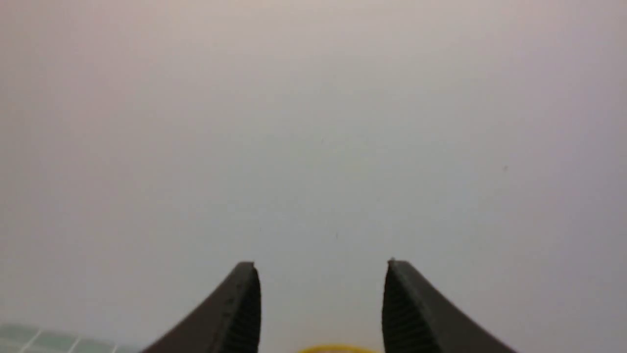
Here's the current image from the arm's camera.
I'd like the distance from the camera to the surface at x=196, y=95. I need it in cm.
The surface at x=196, y=95 sits about 56.3 cm away.
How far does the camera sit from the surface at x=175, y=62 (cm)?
Somewhere near 55.3 cm.
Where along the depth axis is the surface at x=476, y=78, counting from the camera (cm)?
About 60.5 cm.
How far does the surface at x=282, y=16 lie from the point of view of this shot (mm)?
I'd estimate 561 mm.
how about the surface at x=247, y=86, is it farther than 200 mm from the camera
yes
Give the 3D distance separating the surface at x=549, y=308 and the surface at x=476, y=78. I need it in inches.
14.5 in or so.
